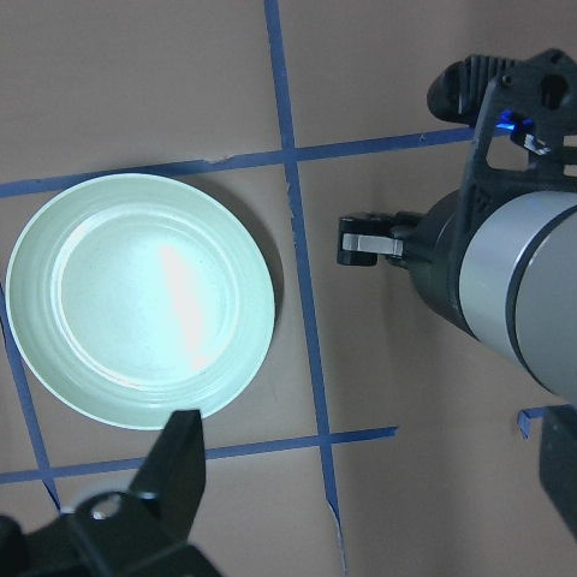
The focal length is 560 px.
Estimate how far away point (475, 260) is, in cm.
22.5
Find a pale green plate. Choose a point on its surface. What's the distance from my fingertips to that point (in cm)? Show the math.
Where the fingertips would meet: pixel (371, 422), depth ≈ 15.9 cm
Pale green plate: pixel (141, 303), depth ≈ 43.7 cm
Forward = object depth − fingertip depth = 43.7 − 15.9 = 27.8 cm
Right of the fingertips ≈ -15.9 cm
Down from the fingertips ≈ -2.5 cm
Distance = √(forward² + right² + down²) = √(27.8² + (-15.9)² + (-2.5)²) = 32.1 cm
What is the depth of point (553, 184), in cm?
24.6
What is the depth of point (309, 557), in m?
0.508
